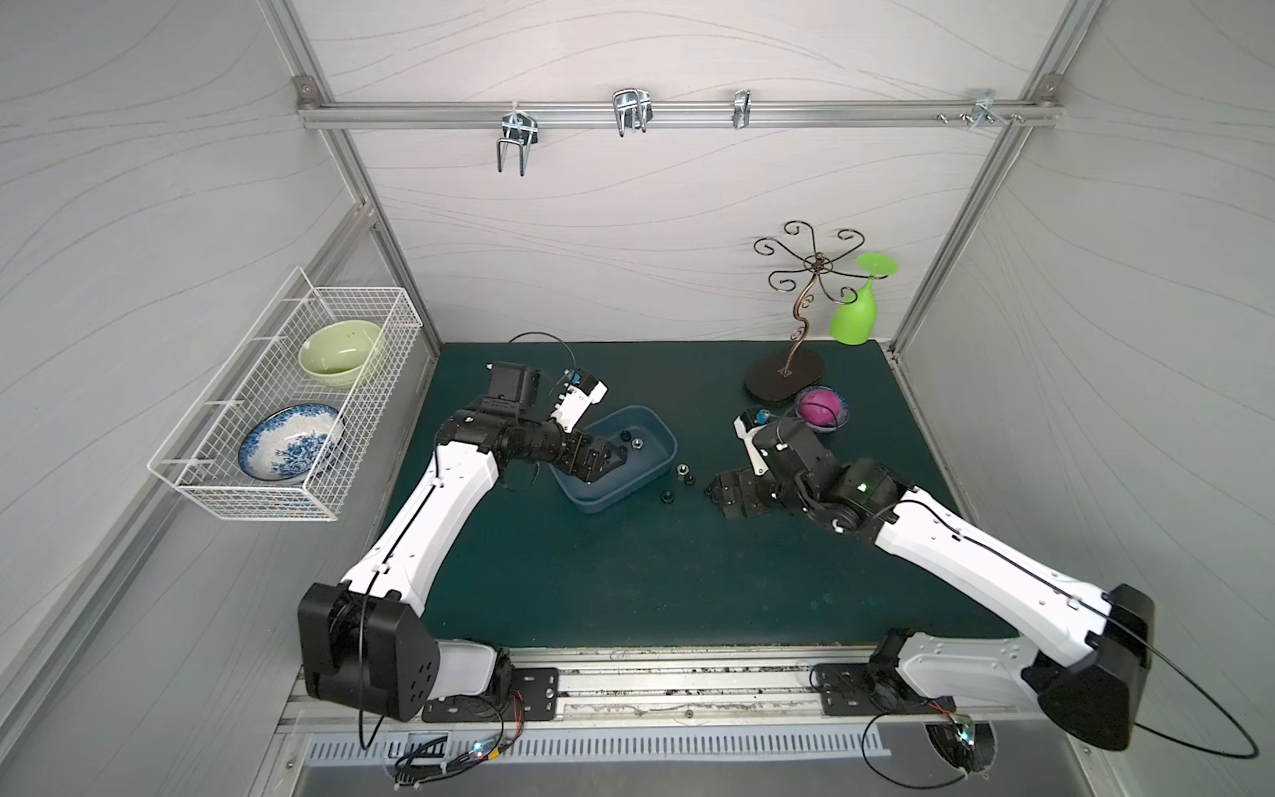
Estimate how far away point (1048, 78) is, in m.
0.78
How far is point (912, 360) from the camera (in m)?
1.23
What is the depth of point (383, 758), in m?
0.71
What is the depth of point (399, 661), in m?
0.40
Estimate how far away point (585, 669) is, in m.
0.78
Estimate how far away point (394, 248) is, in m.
1.02
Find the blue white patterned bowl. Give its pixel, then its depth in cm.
(289, 444), 65.3 cm
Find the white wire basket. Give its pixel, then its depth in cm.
(286, 428), 64.8 cm
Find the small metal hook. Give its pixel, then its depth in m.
(741, 115), 0.792 m
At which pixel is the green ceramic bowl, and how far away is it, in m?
(335, 354), 0.729 m
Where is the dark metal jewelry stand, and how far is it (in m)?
(777, 381), 1.159 m
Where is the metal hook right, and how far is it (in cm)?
(983, 108), 78.0 cm
